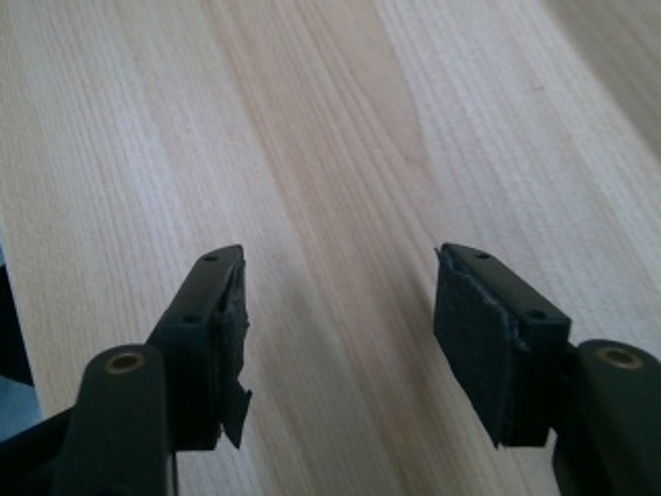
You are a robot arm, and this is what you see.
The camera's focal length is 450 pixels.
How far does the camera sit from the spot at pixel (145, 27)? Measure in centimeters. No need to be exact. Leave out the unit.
14
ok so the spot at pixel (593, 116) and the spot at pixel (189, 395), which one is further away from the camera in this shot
spot at pixel (593, 116)
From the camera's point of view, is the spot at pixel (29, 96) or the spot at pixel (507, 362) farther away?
spot at pixel (29, 96)
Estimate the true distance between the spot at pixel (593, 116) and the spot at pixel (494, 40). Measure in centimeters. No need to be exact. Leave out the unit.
3
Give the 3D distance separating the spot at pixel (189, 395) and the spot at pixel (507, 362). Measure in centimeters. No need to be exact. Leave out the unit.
5
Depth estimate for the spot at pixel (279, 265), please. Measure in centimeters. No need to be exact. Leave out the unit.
12
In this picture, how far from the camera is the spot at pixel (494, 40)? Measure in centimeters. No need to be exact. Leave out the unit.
13
